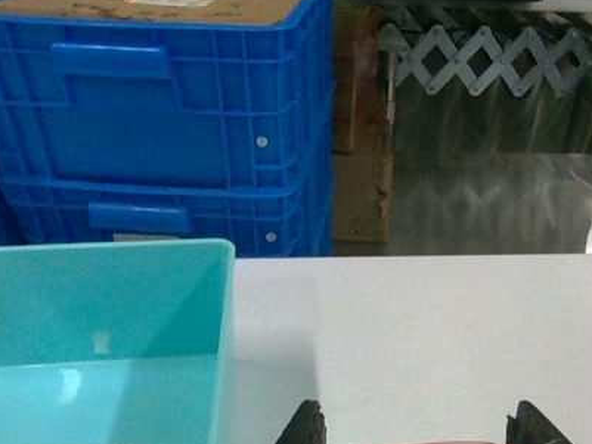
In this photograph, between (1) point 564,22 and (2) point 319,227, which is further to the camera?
(1) point 564,22

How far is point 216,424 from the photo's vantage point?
27.1 centimetres

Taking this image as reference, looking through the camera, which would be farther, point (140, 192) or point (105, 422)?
point (140, 192)

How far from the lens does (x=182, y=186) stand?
2.046 feet

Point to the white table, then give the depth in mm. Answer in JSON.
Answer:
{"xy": [585, 340], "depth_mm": 473}

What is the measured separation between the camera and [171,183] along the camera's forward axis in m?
0.62

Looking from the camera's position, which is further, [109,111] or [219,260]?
[109,111]

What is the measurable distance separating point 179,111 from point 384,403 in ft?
1.10

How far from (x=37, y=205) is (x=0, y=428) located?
0.30 m

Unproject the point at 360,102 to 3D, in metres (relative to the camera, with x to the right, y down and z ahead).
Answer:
(0.116, -0.210, 1.071)

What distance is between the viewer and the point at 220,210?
0.62 metres

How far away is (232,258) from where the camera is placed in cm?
39.8

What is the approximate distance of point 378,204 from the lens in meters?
1.06

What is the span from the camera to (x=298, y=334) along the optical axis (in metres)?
0.48

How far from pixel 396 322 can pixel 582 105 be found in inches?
74.68

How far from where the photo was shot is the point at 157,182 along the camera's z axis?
62.7 centimetres

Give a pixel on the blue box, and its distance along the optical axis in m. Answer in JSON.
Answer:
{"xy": [55, 400], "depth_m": 0.424}

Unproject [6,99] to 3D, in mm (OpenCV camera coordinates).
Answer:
(-274, -115, 610)

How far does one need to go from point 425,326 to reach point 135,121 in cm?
33.8
